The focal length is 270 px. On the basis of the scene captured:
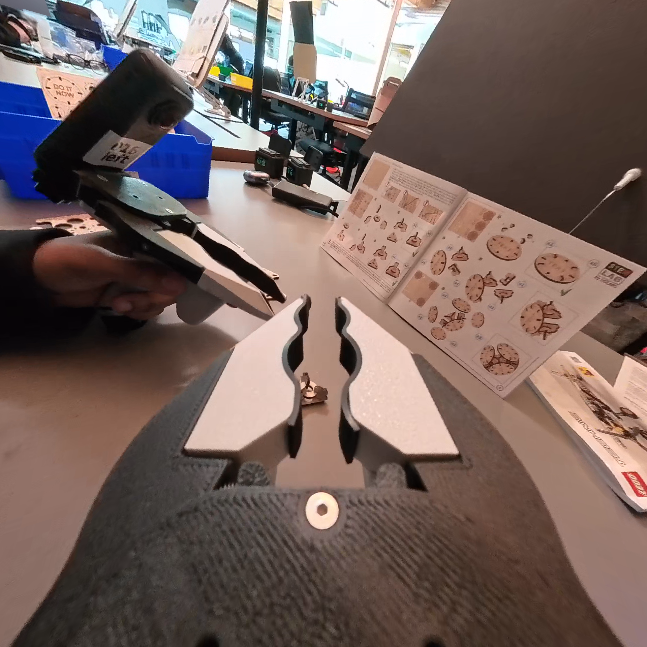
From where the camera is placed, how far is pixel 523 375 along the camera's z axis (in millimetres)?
291

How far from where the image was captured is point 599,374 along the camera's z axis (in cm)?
38.0

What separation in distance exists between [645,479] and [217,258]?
0.443 meters

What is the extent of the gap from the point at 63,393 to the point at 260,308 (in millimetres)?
156

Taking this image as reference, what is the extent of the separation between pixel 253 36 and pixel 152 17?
158.6 centimetres

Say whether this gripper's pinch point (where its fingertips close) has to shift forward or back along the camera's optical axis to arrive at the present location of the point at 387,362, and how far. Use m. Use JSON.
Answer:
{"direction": "back", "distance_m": 0.062}

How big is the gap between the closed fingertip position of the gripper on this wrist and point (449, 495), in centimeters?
11.2

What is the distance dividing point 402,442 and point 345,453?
161mm

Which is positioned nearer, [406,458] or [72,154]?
[406,458]

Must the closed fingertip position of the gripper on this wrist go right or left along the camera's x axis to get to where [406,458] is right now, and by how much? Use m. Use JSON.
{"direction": "right", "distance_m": 0.019}

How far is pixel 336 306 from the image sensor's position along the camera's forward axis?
0.128 m

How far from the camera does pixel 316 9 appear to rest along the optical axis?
498.0 cm

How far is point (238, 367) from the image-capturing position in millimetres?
87

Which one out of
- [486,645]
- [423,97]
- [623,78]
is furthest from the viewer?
[423,97]

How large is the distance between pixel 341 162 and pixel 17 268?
3.213 meters

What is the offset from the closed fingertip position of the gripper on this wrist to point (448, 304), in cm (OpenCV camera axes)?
(15.6, -0.9, 18.5)

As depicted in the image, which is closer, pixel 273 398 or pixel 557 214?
pixel 273 398

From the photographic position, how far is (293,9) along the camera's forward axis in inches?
82.01

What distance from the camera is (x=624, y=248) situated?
0.836 feet

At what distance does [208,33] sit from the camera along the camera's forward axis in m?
0.950

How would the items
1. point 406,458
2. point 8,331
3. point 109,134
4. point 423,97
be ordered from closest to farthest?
point 406,458 < point 109,134 < point 8,331 < point 423,97

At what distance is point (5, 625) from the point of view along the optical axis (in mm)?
121

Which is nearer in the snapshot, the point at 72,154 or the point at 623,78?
the point at 72,154

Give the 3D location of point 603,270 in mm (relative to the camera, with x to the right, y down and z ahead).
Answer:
(261, -50, 253)

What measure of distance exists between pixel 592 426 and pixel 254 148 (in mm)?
983

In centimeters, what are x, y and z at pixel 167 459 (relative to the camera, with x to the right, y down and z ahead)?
(-3.6, 3.1, 6.2)

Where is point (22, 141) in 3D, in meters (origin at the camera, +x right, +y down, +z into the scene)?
(-0.378, -0.228, 0.341)
